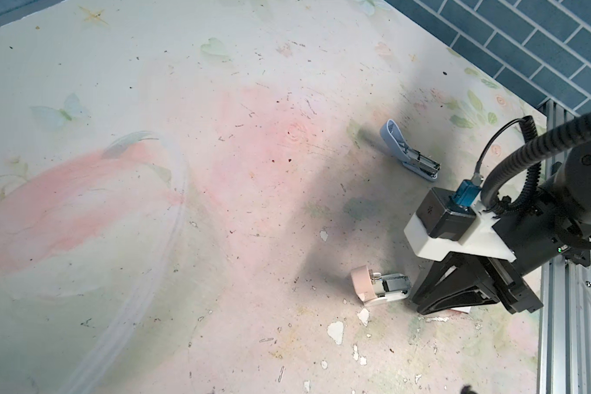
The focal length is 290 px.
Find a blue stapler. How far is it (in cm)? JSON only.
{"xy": [410, 154], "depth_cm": 41.6}
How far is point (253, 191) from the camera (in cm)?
32.7
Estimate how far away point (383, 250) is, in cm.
35.3
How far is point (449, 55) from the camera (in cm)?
60.3
